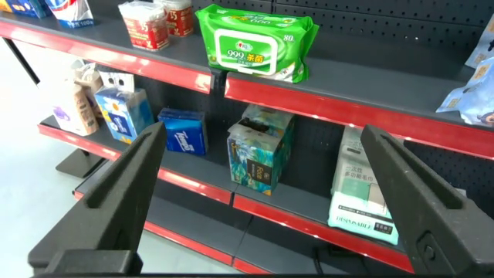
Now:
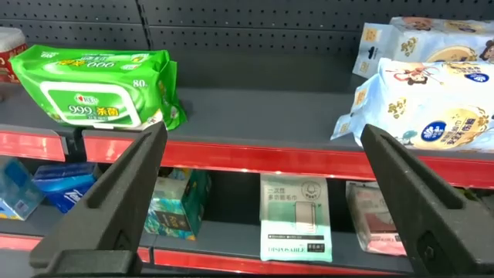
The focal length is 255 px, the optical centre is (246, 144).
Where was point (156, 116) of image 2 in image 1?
[289, 68]
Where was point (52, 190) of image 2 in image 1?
[168, 128]
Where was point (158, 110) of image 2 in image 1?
[293, 63]
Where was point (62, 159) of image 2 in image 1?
[207, 92]
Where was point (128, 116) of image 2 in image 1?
[268, 65]
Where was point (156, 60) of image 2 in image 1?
[303, 22]
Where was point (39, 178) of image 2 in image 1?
[163, 116]
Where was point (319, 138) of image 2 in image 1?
[425, 110]
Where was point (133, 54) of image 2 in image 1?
[283, 17]
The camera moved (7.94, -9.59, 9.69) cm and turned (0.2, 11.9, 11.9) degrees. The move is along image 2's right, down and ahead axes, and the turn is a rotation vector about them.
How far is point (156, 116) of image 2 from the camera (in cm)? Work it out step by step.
Match in image 1: (289, 68)
Lens distortion: small
Corrected for the turn = (289, 68) rotated by (-0.2, -11.9, -11.9) degrees = (220, 68)
Parallax in x = 220 - 156 = 64 px
Pixels from centre = 220 - 246 = -26 px
Depth = (focal length * move right - pixels from centre * move ahead) / parallax = (255 * 7.94 - (-26) * 9.69) / 64 = (2024.7 - (-251.94)) / 64 = 2276.64 / 64 = 35.6 cm
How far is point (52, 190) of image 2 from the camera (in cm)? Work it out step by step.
Match in image 1: (168, 128)
Lens distortion: small
Corrected for the turn = (168, 128) rotated by (-0.2, -11.9, -11.9) degrees = (104, 151)
Parallax in x = 104 - 52 = 52 px
Pixels from centre = 104 - 246 = -142 px
Depth = (focal length * move right - pixels from centre * move ahead) / parallax = (255 * 7.94 - (-142) * 9.69) / 52 = (2024.7 - (-1375.98)) / 52 = 3400.68 / 52 = 65.4 cm
